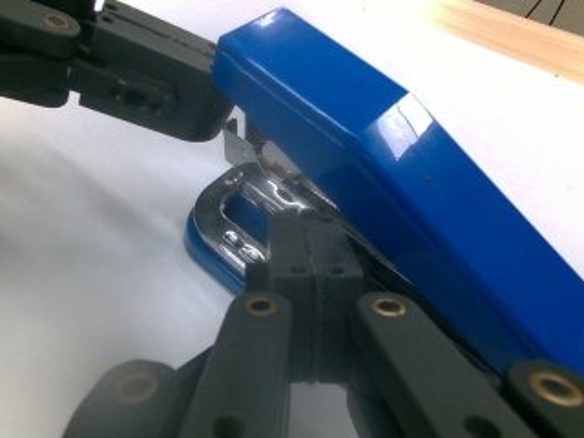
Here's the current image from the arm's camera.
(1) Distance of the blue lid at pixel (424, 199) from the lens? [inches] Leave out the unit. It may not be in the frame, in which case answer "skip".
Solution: 3.3
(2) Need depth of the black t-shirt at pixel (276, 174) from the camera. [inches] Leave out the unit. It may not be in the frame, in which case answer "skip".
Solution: skip
